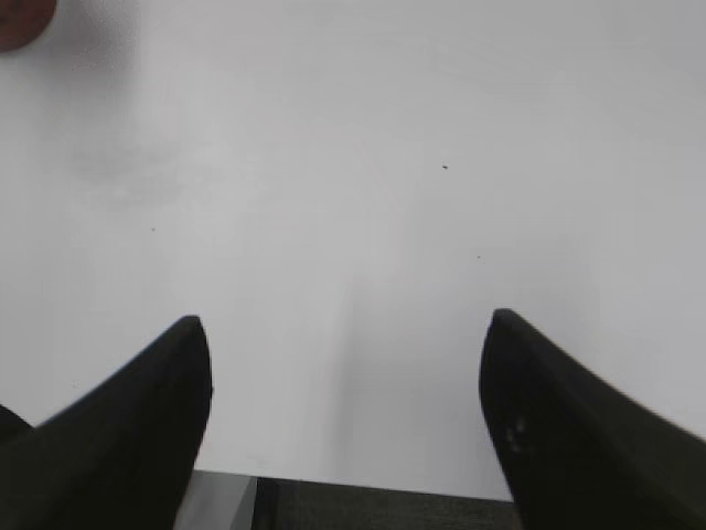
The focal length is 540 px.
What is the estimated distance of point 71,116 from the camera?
0.784 ft

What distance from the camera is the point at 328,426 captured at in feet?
0.81

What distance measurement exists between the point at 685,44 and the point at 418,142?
0.13 meters

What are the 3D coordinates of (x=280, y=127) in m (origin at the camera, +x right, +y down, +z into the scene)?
(-0.034, -0.053, 0.245)

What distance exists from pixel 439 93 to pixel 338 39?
0.171ft

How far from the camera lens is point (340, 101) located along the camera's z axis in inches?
9.70

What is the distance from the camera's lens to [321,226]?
24.6cm

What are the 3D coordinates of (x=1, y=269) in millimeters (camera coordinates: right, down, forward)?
(-154, 11, 237)

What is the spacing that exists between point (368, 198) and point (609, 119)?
0.12 m

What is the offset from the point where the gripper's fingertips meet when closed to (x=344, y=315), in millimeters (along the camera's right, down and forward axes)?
(-4, 7, 126)

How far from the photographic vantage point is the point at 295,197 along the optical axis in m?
0.25

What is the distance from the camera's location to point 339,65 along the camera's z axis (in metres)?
0.25

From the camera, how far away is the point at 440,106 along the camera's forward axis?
249 millimetres

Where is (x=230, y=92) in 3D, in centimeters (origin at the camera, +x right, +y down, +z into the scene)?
(-5.6, -6.8, 24.3)

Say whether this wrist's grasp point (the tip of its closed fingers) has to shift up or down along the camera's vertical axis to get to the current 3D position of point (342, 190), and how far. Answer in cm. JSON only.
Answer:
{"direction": "up", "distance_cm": 5.0}

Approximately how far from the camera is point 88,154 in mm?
240

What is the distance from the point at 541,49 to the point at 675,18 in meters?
0.07

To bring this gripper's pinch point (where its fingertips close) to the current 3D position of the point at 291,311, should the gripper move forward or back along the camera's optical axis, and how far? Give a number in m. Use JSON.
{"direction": "forward", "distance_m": 0.125}

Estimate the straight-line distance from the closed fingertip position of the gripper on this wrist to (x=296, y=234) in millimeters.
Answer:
131

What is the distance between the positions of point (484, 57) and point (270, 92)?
99mm

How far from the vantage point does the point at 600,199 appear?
0.25 m

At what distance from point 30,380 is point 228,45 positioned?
0.560 ft
